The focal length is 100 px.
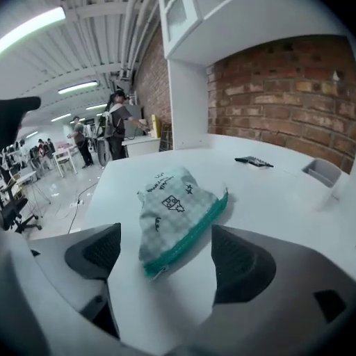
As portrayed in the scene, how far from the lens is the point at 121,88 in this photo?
2.481 metres

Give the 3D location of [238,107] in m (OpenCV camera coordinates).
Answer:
(0.325, -0.363, 0.463)

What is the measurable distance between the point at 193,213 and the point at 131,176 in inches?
9.46

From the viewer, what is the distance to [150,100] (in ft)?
5.228

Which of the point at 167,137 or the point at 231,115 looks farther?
the point at 167,137

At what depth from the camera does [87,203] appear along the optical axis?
1.256 meters

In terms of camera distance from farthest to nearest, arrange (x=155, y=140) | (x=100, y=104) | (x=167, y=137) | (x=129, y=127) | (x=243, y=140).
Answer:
(x=100, y=104) > (x=129, y=127) > (x=155, y=140) > (x=167, y=137) > (x=243, y=140)

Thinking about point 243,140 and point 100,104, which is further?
point 100,104

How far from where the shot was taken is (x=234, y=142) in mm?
474

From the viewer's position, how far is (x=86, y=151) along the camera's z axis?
2.421 meters

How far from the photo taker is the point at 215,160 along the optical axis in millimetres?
397

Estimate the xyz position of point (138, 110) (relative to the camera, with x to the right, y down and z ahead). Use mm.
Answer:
(-929, -1622, 2156)

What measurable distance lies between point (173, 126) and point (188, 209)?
1.646ft

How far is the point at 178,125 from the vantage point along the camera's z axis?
53.2cm

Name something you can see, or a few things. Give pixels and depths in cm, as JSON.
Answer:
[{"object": "zipper pouch", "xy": [177, 208], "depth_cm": 13.4}]

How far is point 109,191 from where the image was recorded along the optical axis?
23.4cm

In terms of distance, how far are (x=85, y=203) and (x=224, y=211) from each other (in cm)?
187.2

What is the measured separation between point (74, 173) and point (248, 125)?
3832 millimetres
